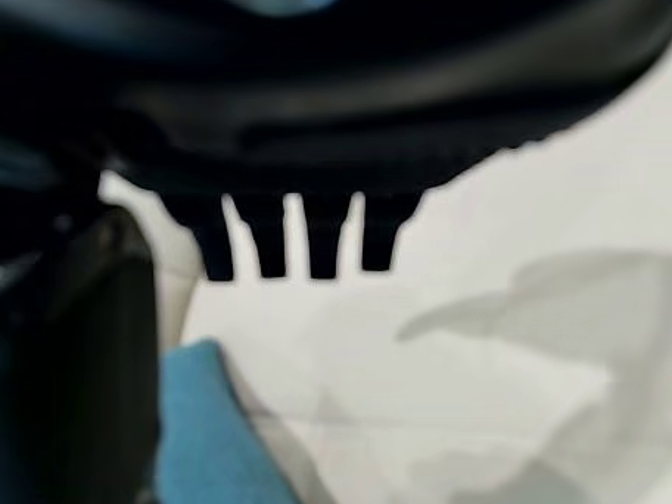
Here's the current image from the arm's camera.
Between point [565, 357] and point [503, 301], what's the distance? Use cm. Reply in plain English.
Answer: The distance separating point [565, 357] and point [503, 301] is roughly 5.2 centimeters.
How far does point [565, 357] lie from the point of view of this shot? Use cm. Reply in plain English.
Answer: In camera coordinates, point [565, 357] has a depth of 26.4 centimeters.
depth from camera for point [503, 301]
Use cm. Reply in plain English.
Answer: The camera's distance to point [503, 301] comes out to 30.0 centimeters.
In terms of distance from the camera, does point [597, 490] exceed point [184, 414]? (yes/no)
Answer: no
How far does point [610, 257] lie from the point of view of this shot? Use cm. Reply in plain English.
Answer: Point [610, 257] has a depth from the camera of 26.6 centimeters.
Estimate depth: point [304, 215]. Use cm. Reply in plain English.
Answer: The z-distance from the camera to point [304, 215] is 12.8 centimeters.
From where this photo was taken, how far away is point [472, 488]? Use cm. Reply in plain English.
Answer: The camera sees point [472, 488] at a depth of 25.8 centimeters.
